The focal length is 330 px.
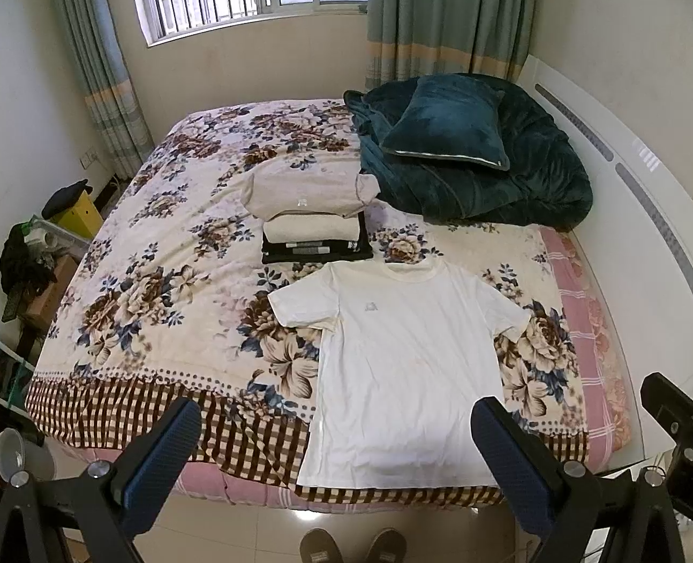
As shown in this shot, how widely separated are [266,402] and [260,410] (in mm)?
23

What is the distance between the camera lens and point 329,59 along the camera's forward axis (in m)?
1.663

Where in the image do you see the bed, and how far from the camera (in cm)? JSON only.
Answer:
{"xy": [160, 281], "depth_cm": 90.0}

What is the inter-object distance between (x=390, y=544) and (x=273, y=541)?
410mm

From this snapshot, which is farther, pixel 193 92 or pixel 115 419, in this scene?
pixel 193 92

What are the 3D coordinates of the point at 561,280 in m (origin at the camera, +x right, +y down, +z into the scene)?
(0.713, -0.013, 0.916)

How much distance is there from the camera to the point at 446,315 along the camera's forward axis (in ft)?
2.719

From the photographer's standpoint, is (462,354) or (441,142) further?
(441,142)

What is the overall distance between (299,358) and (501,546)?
40.77 inches

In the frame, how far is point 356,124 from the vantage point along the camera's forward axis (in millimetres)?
1390

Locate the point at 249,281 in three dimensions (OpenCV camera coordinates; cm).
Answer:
(-27.6, -0.1, 90.1)

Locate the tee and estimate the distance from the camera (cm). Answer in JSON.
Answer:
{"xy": [406, 367], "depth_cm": 74.3}

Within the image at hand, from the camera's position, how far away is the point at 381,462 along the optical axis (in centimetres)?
60.9

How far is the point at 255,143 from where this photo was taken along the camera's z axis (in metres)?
1.367

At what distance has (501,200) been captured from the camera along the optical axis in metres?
0.988

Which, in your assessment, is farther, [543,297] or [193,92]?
[193,92]

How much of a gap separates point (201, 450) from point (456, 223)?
1005mm

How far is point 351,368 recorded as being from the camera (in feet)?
2.446

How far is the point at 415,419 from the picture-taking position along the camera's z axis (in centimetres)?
66.4
